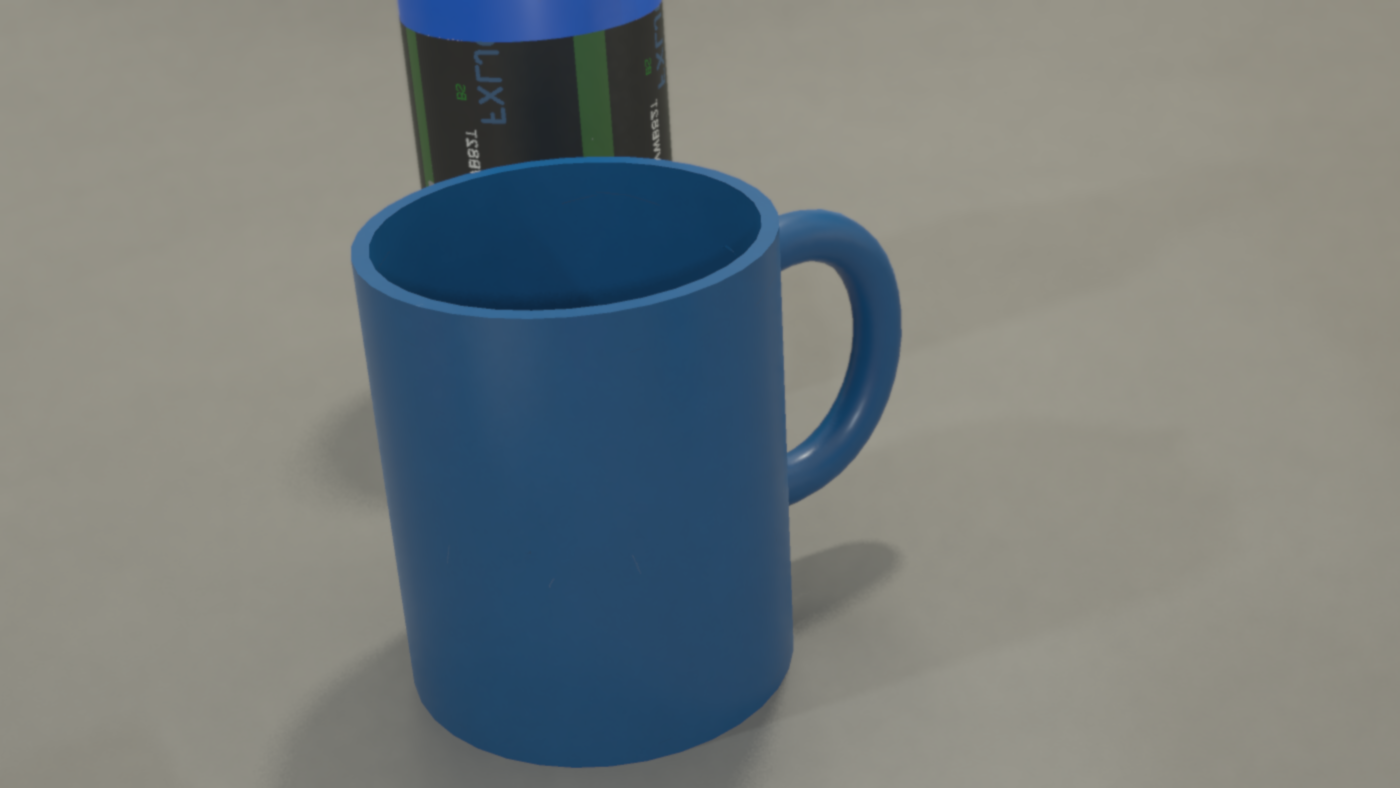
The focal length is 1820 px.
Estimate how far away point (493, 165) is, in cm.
38.6
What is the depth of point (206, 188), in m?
0.591
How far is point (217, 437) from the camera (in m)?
0.435
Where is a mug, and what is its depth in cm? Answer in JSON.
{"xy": [602, 444], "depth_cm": 28.8}
